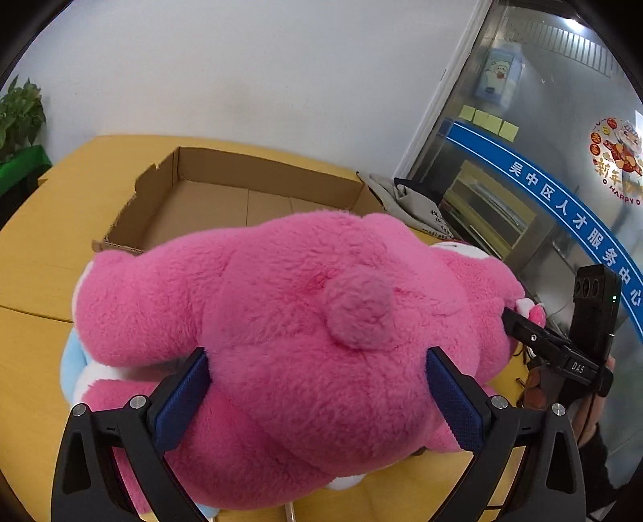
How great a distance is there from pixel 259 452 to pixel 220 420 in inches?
0.87

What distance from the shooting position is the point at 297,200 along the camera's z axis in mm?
543

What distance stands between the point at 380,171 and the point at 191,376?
3.770 ft

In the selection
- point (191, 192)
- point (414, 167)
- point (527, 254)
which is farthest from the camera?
point (414, 167)

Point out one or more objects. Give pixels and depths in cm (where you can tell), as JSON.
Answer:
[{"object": "light blue toy", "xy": [70, 361]}, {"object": "big pink plush bear", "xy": [305, 345], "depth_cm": 10.0}]

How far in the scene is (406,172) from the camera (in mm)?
1059

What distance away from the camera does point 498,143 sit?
671 mm

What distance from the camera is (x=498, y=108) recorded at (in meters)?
0.63

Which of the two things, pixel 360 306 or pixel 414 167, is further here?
pixel 414 167

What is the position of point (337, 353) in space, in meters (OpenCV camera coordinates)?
(0.008, 0.032, 0.100)

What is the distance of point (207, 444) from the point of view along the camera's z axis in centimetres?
8.1

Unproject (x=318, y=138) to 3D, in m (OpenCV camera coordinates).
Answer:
(0.004, -0.545, 0.877)

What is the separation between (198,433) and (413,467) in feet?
0.86

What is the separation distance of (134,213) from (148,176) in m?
0.07

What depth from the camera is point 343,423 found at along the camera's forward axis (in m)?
0.09

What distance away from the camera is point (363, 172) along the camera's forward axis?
1.03m

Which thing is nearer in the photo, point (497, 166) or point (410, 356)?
point (410, 356)

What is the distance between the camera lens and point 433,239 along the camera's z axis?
2.470 ft
